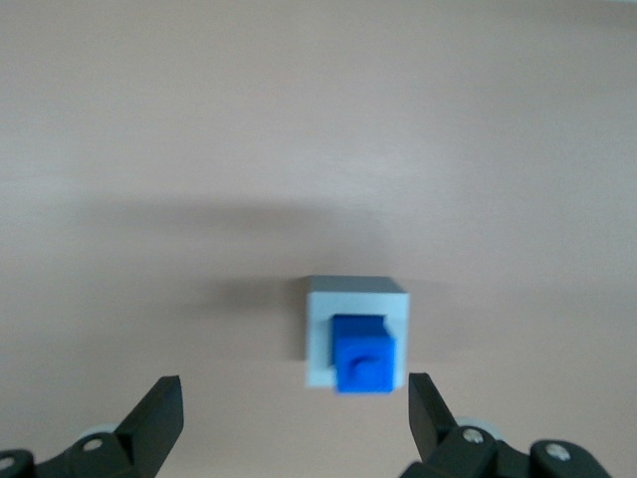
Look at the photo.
How much is the width of the small bright-blue plastic block @ (363, 348)? Roughly is fine. Tell me briefly.
Answer: Somewhere near 47 mm.
please estimate depth for the small bright-blue plastic block @ (363, 348)
Roughly is fine. Tell me briefly.
Answer: It's about 297 mm away.
